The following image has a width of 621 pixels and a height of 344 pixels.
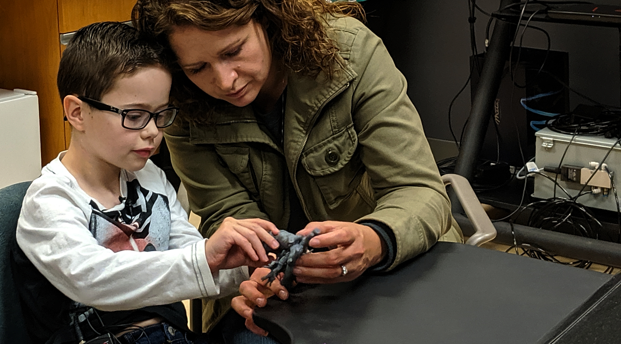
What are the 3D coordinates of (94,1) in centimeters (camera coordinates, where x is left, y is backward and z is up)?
(69, -221, 54)

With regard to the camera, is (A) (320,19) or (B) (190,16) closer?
(B) (190,16)

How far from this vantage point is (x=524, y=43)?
281 centimetres

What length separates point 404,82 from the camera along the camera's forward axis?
126 centimetres

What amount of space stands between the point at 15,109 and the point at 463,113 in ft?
5.97

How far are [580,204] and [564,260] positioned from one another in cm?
23

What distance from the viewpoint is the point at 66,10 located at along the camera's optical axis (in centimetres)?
213

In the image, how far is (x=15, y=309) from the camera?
96cm

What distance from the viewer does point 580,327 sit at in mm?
750

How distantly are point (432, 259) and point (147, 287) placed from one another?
0.41 meters

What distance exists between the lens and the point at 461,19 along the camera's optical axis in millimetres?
2961

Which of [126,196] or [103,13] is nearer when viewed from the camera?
[126,196]

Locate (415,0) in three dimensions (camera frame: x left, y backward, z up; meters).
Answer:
(-0.46, -3.07, 0.76)

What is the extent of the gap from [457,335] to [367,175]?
0.58 metres

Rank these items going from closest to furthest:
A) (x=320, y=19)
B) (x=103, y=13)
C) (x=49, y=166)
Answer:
1. (x=49, y=166)
2. (x=320, y=19)
3. (x=103, y=13)

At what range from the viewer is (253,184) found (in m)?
1.32

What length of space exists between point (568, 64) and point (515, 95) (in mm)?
225

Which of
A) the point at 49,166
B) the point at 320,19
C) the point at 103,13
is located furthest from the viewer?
the point at 103,13

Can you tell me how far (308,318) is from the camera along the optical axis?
88 centimetres

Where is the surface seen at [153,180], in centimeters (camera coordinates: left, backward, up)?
(27, -119, -2)

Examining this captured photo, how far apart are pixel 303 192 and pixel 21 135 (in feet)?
4.05

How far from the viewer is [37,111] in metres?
2.19

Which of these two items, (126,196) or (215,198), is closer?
(126,196)
